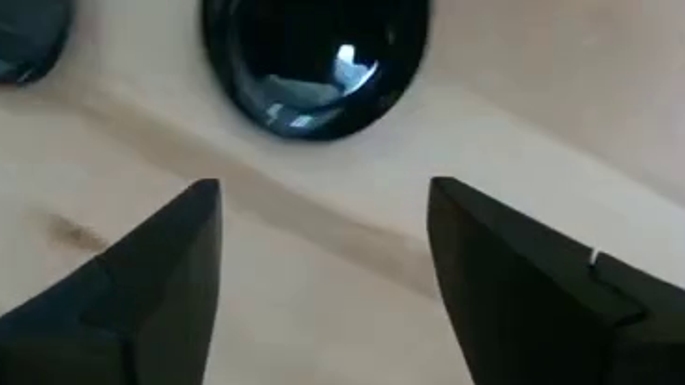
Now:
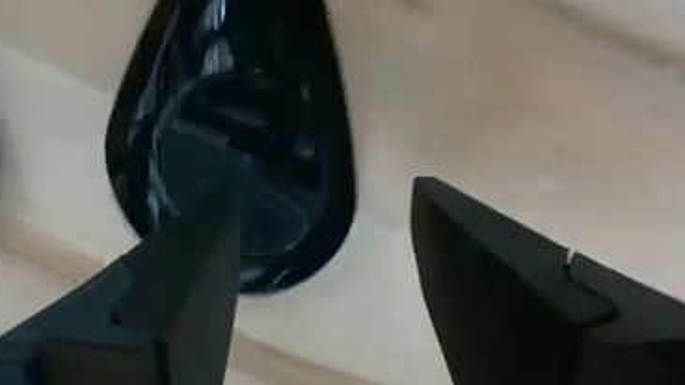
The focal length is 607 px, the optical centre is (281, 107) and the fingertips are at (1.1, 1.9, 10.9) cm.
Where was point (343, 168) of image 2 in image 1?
[417, 15]
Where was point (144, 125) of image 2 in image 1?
out of view
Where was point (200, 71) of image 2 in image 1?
out of view
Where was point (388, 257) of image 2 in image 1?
[447, 117]
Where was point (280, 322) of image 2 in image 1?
[330, 176]
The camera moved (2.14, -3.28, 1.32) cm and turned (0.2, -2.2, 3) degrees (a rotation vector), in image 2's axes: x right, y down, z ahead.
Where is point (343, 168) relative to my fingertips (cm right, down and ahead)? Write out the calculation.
In image 1: (417, 15)
Lens distortion: small
Without the rotation = (417, 15) rotated by (-0.2, 2.2, -3) degrees = (437, 9)
Disparity in y = 9 - 168 = -159 px
Pixels from centre = 9 - 107 = -98 px
Depth = (focal length * move down - pixels from centre * move ahead) / disparity = (607 * (-3.28) - (-98) * 1.32) / (-159) = (-1990.96 - (-129.36)) / (-159) = -1861.6 / (-159) = 11.7 cm
Right of the camera = (x - centre x) * depth / focal length = (343 - 281) * 11.7 / 607 = 1.2 cm
Down from the camera = (y - centre y) * depth / focal length = (168 - 107) * 11.7 / 607 = 1.2 cm
From the fingertips = (right, down, depth) - fingertips = (1.2, 1.2, 11.7) - (1.1, 1.9, 10.9) = (0.1, -0.7, 0.8) cm
Is that point where the fingertips would close? maybe
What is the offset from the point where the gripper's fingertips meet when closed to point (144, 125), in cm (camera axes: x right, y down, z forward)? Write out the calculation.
In image 1: out of view, so can't triangulate
Depth ≈ 11.2 cm
Right of the camera = (x - centre x) * depth / focal length = (144 - 281) * 11.2 / 607 = -2.5 cm
Down from the camera = (y - centre y) * depth / focal length = (125 - 107) * 11.2 / 607 = 0.3 cm
From the fingertips = (right, down, depth) - fingertips = (-2.5, 0.3, 11.2) - (1.1, 1.9, 10.9) = (-3.6, -1.6, 0.3) cm
Is that point where the fingertips would close? maybe
